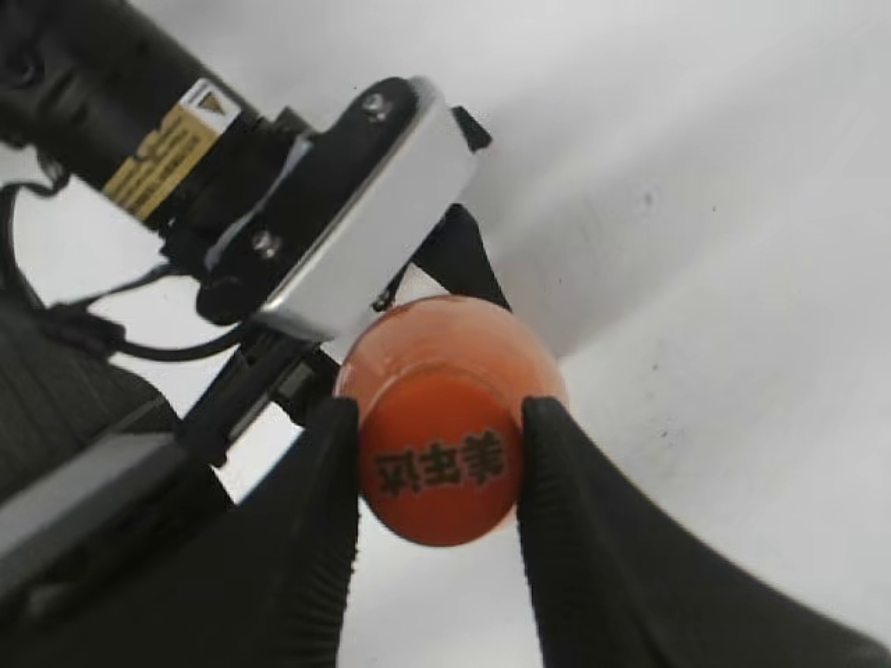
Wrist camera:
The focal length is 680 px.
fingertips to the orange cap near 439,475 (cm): 0.7
